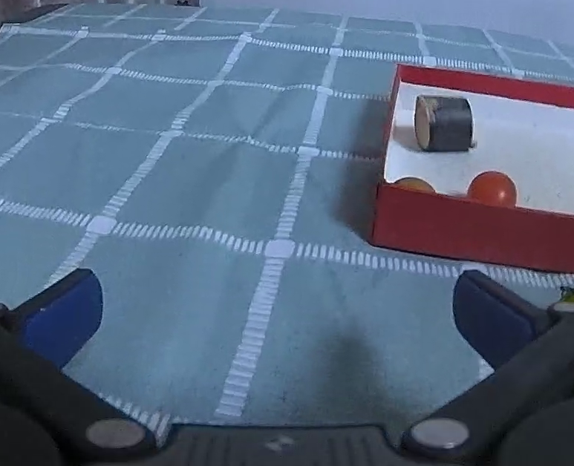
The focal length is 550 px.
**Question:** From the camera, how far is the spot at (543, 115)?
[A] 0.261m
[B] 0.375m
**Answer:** [B] 0.375m

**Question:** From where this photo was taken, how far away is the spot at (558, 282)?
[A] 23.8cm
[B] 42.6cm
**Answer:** [A] 23.8cm

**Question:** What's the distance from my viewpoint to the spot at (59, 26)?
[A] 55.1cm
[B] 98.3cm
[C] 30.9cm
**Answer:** [A] 55.1cm

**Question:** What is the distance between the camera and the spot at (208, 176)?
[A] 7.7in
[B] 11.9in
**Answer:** [B] 11.9in

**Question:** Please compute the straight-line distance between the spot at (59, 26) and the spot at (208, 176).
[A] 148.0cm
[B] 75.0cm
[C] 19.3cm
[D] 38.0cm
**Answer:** [D] 38.0cm

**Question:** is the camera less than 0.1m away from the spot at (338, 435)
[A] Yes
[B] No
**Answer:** [A] Yes

